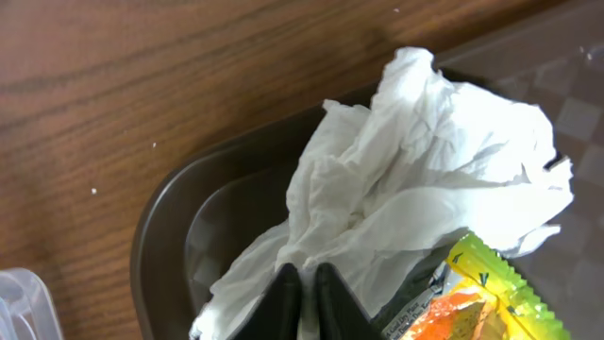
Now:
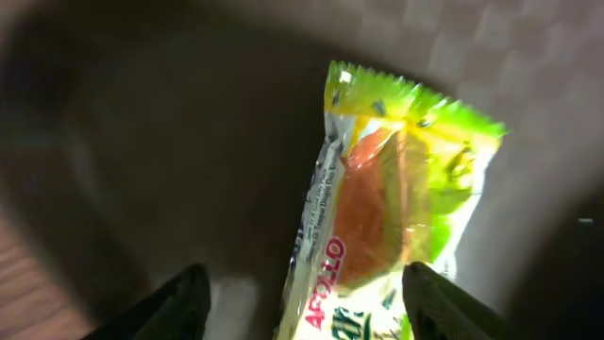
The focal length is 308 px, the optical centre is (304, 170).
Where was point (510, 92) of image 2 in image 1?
[586, 297]
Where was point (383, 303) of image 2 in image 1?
out of view
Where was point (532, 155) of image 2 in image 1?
out of view
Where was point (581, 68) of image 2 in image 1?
out of view
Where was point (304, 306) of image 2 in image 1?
out of view
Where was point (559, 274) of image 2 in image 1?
out of view
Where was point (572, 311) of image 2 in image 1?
out of view
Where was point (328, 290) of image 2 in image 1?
out of view
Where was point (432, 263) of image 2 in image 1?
out of view
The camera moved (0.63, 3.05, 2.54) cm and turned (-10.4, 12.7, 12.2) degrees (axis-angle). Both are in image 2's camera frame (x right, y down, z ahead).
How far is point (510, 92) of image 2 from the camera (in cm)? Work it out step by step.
Same point in image 1: (586, 297)
Lens distortion: small
Without the rotation = (586, 297) rotated by (10.4, -12.7, -12.2) degrees = (484, 178)
Shift in y = 178 − 92 = 86 px
Pixels from centre = 178 − 170 = 8 px
Depth = (focal length × move down − pixels from centre × move ahead) / shift = (308 × 3.05 − 8 × 2.54) / 86 = (939.4 − 20.32) / 86 = 919.08 / 86 = 10.7 cm
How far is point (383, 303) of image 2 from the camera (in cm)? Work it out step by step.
Same point in image 1: out of view, so can't triangulate
Estimated depth ≈ 8.8 cm
